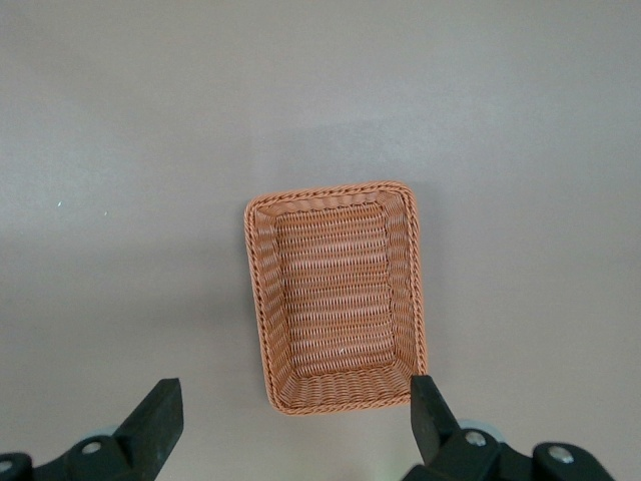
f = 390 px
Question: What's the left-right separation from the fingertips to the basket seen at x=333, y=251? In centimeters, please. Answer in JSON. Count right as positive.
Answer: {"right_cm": 3.1}

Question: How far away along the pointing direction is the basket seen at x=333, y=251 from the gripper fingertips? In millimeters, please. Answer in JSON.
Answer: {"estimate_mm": 448}

